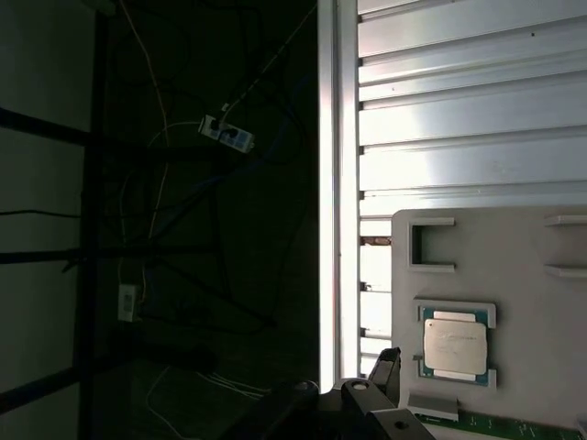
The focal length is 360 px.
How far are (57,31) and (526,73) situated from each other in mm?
1785

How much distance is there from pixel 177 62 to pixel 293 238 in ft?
2.984

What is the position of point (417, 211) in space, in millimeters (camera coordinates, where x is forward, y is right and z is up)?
(284, 98, 12)

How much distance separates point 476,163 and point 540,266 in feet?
0.270

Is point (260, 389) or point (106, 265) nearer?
point (260, 389)

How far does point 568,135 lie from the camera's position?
0.233m

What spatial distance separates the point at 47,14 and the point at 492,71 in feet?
5.835

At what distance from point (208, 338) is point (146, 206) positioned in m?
0.638

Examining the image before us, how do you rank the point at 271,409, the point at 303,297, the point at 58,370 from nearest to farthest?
the point at 271,409
the point at 303,297
the point at 58,370

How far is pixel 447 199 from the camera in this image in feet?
0.894

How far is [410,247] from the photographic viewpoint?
0.279m

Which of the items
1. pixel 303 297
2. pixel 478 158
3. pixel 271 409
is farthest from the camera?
pixel 303 297

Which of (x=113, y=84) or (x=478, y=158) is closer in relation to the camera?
(x=478, y=158)

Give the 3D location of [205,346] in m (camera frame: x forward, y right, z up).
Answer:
(1.386, -0.328, -0.459)

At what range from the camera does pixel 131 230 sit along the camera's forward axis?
162.8 cm

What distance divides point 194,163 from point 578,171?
4.426ft

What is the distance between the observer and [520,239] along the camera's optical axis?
0.248 meters

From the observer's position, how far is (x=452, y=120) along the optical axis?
0.270m

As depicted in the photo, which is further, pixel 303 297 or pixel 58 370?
pixel 58 370

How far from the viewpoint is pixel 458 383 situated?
26.4 cm

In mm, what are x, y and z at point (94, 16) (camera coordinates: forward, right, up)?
(1584, -871, 927)

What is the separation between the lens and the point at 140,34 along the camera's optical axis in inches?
63.88

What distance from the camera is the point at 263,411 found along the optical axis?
0.324 feet
